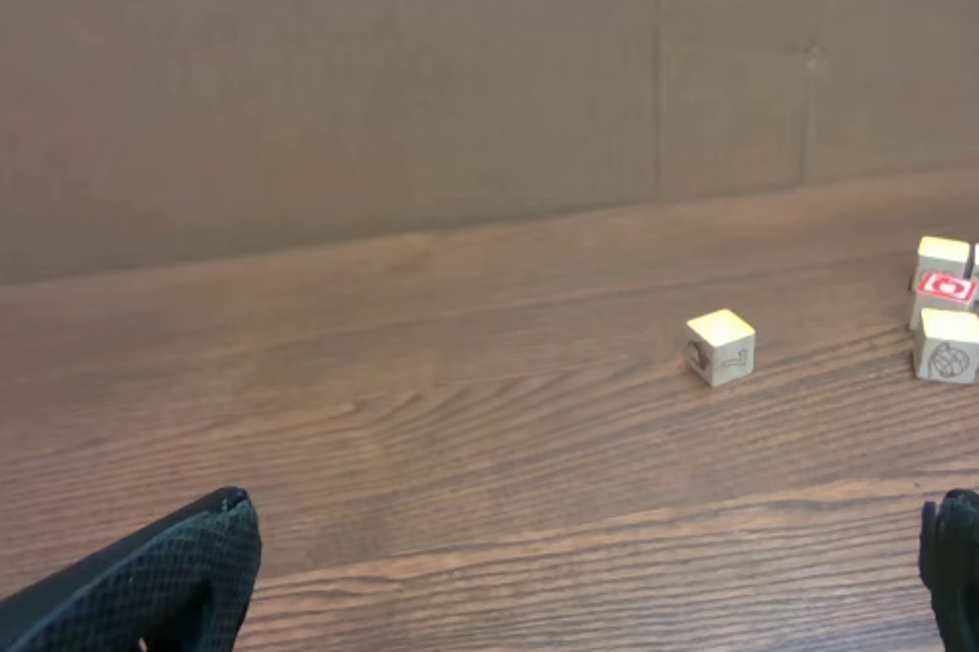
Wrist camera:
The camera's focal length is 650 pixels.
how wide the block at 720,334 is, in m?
Around 0.041 m
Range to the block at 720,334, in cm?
Around 37.4 cm
